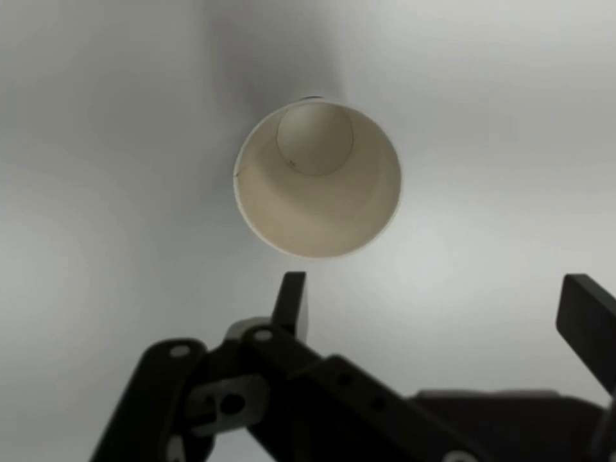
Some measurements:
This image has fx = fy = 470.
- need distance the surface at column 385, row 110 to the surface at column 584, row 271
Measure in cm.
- 22.8 centimetres
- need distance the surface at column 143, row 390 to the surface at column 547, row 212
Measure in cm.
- 36.0 centimetres
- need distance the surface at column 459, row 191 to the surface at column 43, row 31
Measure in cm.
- 30.9 centimetres
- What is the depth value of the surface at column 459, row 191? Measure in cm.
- 36.5 centimetres
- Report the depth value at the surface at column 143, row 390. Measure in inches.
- 3.9 inches
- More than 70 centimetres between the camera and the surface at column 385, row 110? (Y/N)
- N
